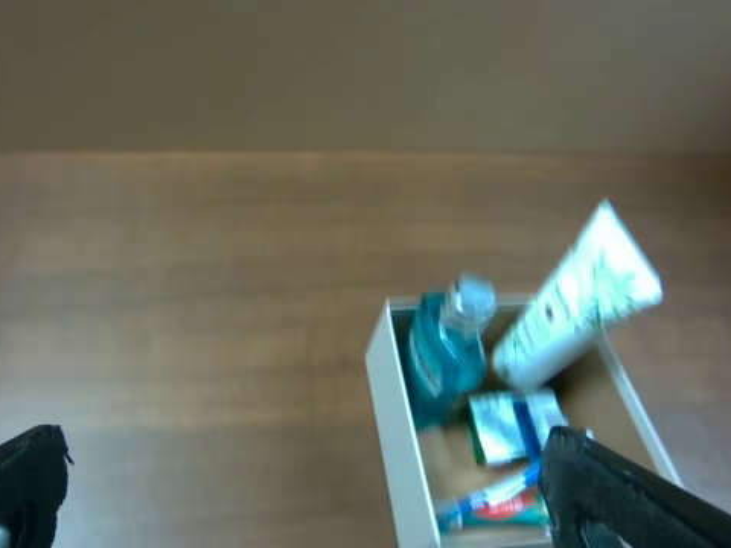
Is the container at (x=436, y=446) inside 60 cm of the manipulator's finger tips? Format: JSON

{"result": true}

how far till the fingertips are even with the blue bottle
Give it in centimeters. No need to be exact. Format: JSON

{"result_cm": 23}

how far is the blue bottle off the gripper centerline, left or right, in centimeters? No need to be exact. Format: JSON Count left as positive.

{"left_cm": -10}

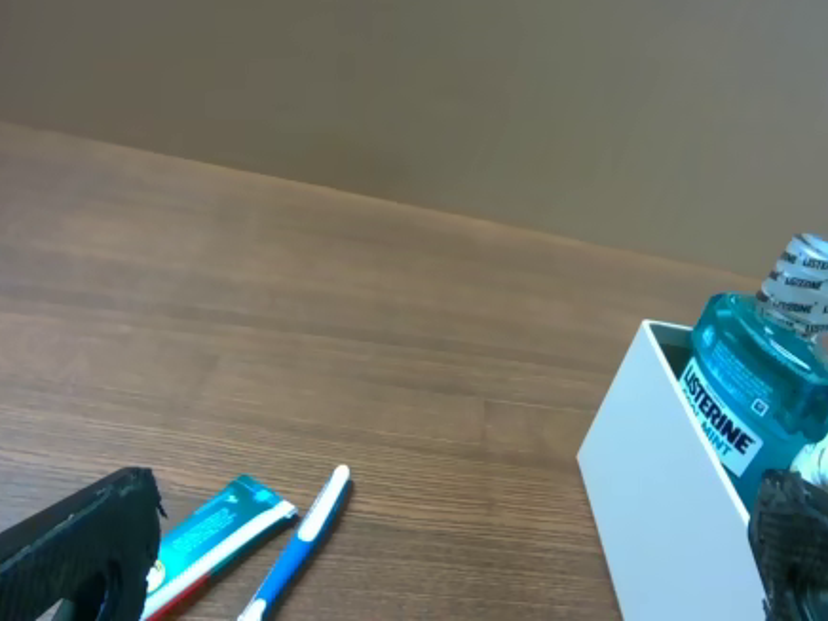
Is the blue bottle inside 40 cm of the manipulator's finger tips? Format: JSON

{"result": true}

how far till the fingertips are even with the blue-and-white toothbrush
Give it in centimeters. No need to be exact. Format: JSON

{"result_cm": 13}

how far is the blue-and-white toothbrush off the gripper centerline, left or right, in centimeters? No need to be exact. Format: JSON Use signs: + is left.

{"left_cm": 6}

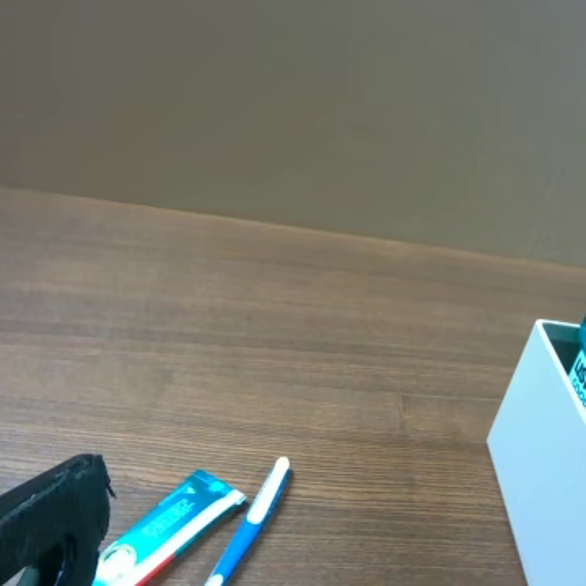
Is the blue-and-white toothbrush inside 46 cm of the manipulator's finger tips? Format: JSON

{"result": true}

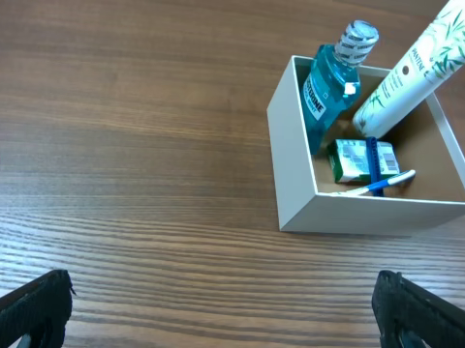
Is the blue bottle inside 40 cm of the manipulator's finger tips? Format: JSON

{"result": true}

